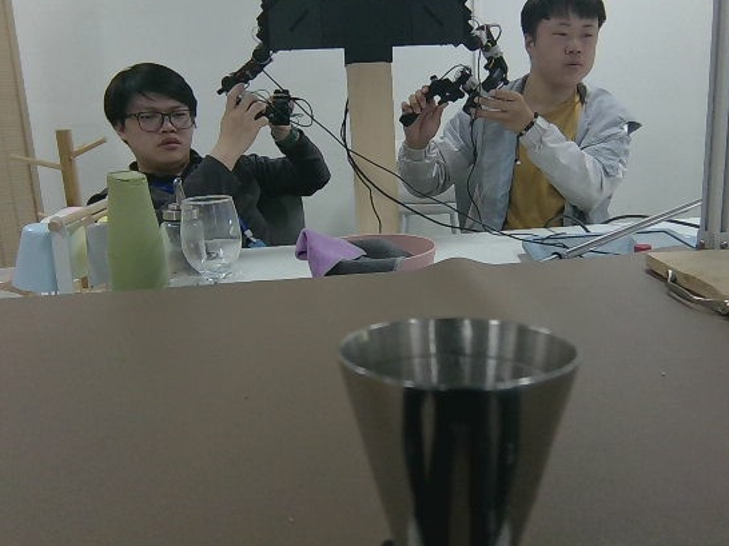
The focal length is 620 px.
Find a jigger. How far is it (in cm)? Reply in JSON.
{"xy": [458, 399], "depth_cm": 14.5}
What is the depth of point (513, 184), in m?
1.675
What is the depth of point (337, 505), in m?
0.320
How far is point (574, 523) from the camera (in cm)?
29.8
